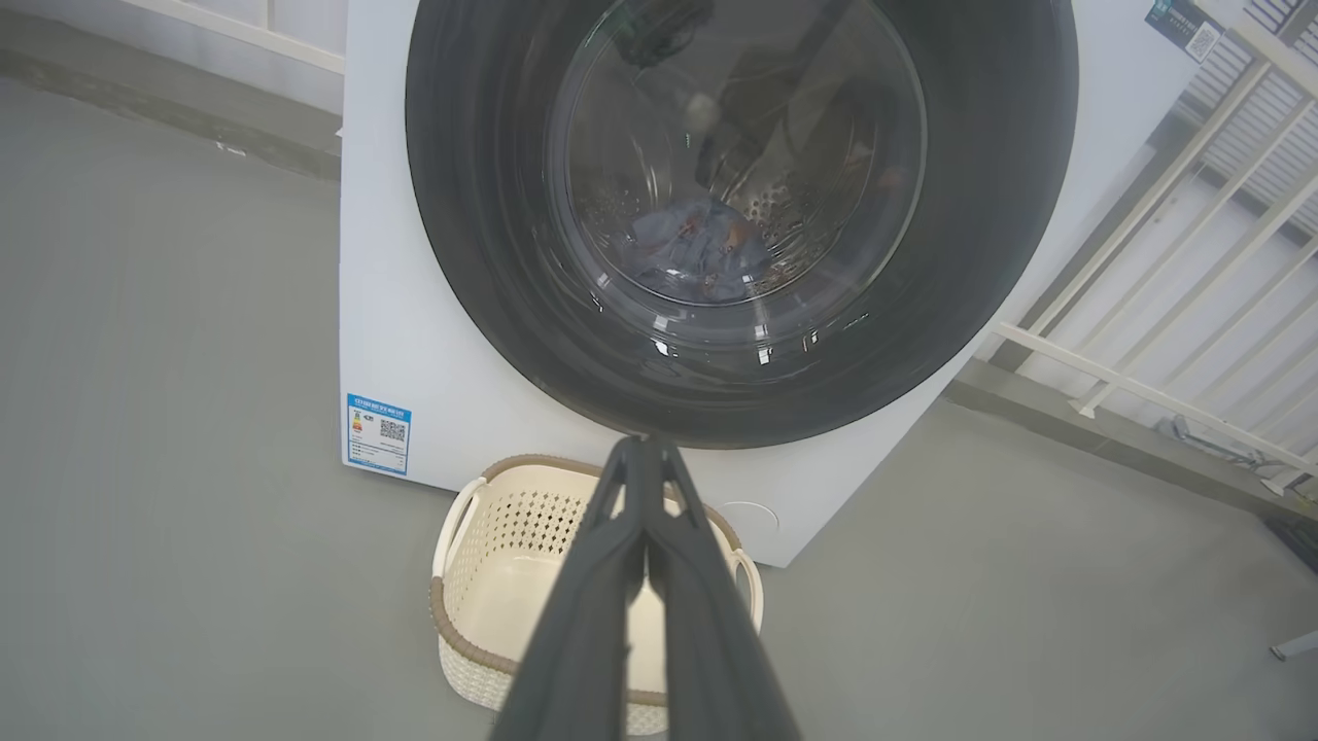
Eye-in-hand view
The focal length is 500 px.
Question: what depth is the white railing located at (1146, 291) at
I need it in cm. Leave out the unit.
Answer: 127.2

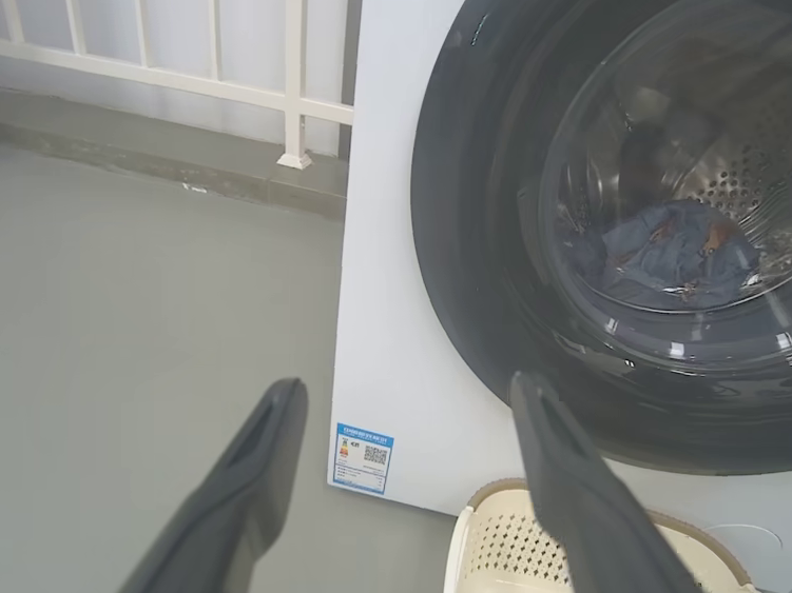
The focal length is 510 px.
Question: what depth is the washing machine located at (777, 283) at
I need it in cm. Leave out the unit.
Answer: 45.5

